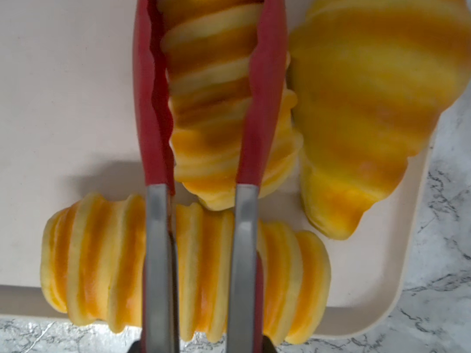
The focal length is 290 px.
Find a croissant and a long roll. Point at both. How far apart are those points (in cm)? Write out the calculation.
Croissant: pixel (378, 74), depth ≈ 11.5 cm
Long roll: pixel (214, 52), depth ≈ 11.3 cm
Gap across the image ≈ 6.5 cm
Depth gap = 11.5 − 11.3 = 0.2 cm
Straight-line distance = √(gap across the image² + depth gap²) = √(6.5² + 0.2²) = 6.5 cm
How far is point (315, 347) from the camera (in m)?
0.194
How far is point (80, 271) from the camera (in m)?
0.136
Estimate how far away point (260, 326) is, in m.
0.086
